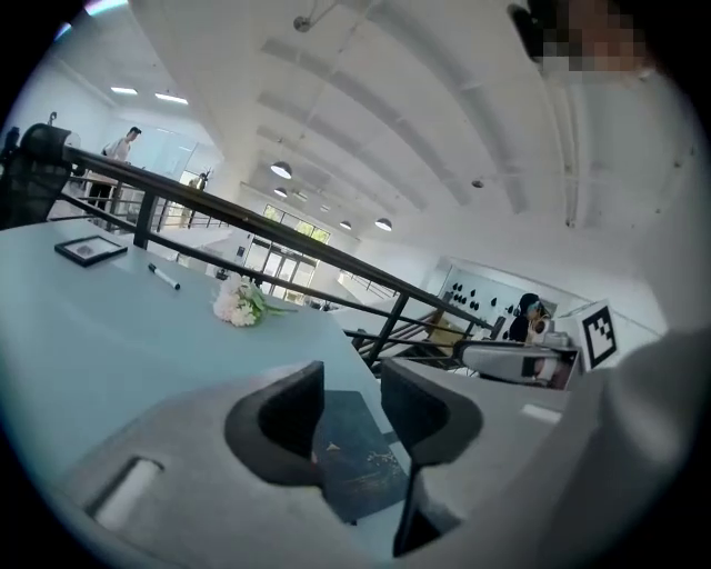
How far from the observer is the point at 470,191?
3170mm

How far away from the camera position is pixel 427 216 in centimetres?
483.7

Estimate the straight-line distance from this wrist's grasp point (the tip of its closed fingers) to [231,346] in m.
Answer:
0.320

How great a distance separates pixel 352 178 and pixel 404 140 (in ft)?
7.473

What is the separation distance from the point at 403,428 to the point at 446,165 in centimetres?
417.7

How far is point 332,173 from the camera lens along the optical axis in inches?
175.11

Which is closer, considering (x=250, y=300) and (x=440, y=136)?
(x=250, y=300)

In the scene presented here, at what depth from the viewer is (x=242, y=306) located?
358mm

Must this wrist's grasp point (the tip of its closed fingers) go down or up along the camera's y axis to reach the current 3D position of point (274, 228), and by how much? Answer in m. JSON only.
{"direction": "up", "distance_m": 0.258}

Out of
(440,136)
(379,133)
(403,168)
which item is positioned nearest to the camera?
(440,136)

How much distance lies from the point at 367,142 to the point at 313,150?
1542 mm

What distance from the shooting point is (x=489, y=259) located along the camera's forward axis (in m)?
3.193

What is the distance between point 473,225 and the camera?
363.5cm

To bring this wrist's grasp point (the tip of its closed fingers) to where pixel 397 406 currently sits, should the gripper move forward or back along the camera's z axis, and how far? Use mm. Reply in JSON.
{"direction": "back", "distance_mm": 25}

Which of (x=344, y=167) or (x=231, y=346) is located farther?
(x=344, y=167)

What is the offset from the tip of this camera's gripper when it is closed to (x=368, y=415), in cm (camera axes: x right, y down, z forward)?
(1.7, 19.7, 14.7)

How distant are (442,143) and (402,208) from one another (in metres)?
2.906

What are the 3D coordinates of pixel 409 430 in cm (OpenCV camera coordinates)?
(3.1, 8.6, 7.3)

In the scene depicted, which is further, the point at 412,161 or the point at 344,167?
the point at 344,167

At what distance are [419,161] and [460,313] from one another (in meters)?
3.394

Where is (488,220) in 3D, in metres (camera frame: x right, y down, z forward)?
(3.274, -1.441, 3.341)

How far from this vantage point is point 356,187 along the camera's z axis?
4.807 meters

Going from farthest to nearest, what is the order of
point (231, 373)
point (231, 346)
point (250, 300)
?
point (250, 300) > point (231, 346) > point (231, 373)

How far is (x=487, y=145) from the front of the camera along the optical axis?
172.1 centimetres

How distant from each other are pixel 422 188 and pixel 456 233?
59.43 inches

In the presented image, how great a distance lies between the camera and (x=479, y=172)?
8.310 feet

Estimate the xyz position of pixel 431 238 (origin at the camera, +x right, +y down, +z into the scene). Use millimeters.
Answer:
(2264, -1207, 4602)
